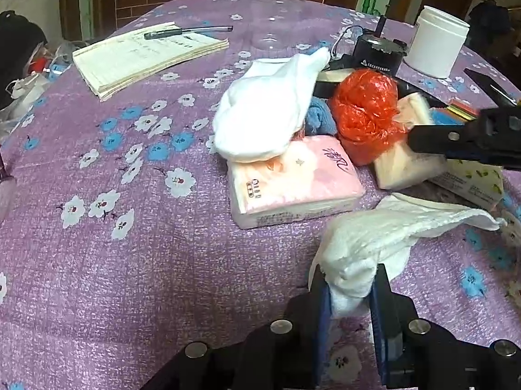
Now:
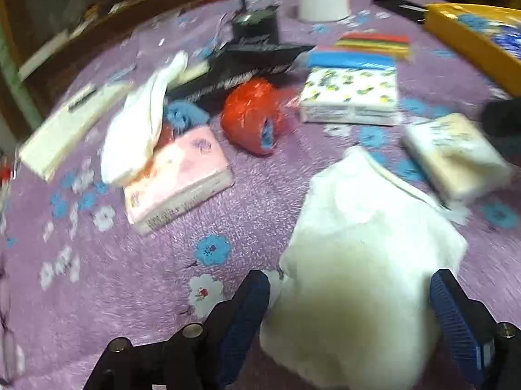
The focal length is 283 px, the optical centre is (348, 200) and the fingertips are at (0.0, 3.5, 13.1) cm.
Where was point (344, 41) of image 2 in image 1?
[455, 108]
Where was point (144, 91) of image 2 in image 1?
[288, 71]
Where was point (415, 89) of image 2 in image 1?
[512, 186]
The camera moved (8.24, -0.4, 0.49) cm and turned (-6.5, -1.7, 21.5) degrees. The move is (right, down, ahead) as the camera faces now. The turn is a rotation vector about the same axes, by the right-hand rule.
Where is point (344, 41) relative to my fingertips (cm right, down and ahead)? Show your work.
Match in image 1: (455, 108)
Lens distortion: too large to triangulate
Depth ≈ 27.7 cm
Right of the camera ≈ -0.5 cm
Down from the camera ≈ -17.5 cm
Offset = (right, down, depth) − fingertips = (-0.5, -17.5, 27.7) − (0.0, 3.5, 13.1) = (-0.5, -21.0, 14.6) cm
Between the fingers? no
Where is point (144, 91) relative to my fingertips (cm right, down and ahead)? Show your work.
Match in image 1: (288, 71)
Lens distortion: too large to triangulate
Depth ≈ 15.2 cm
Right of the camera ≈ -14.6 cm
Down from the camera ≈ -7.7 cm
Offset = (right, down, depth) − fingertips = (-14.6, -7.7, 15.2) − (0.0, 3.5, 13.1) = (-14.6, -11.2, 2.1) cm
Between the fingers? no
